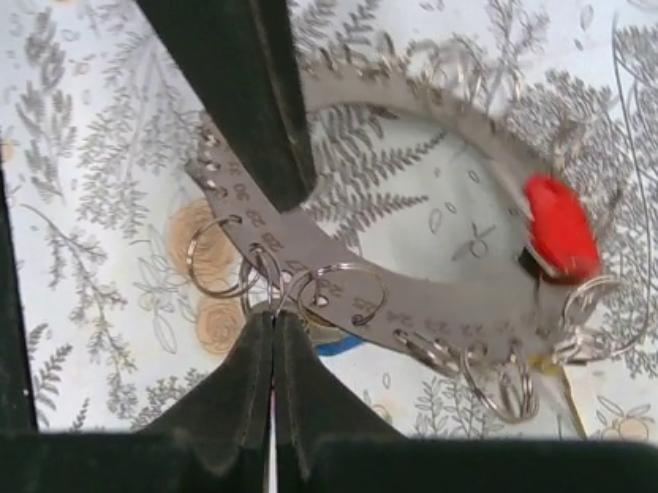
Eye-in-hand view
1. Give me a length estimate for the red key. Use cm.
4.2
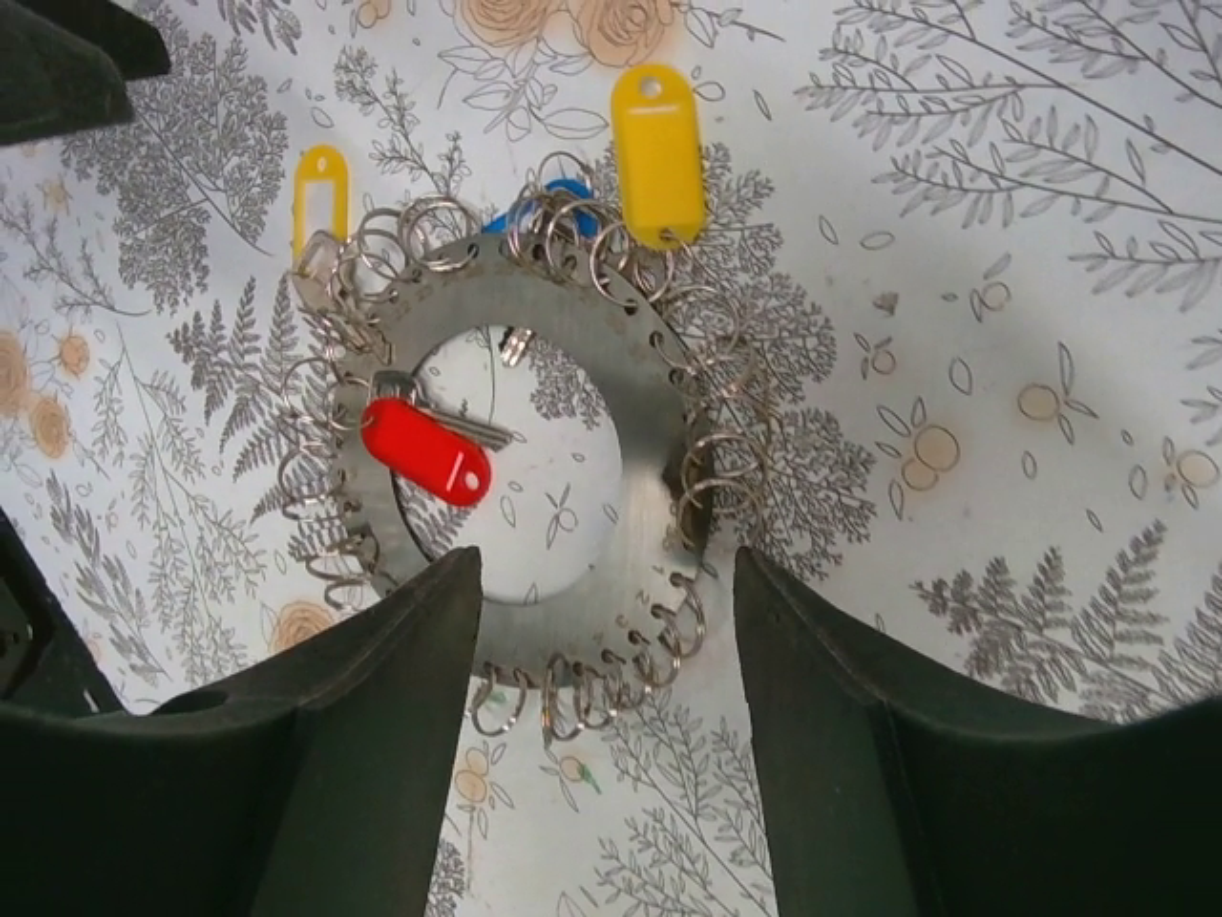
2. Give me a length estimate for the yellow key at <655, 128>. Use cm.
4.9
